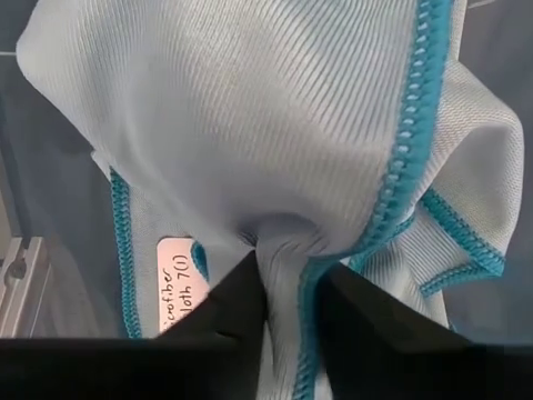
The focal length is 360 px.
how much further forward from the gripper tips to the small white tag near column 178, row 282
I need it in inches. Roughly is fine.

1 in forward.

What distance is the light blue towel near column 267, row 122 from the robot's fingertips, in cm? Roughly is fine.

That's about 4 cm.

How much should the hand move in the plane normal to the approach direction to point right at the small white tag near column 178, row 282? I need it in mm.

Go 42 mm to the left and 26 mm down.

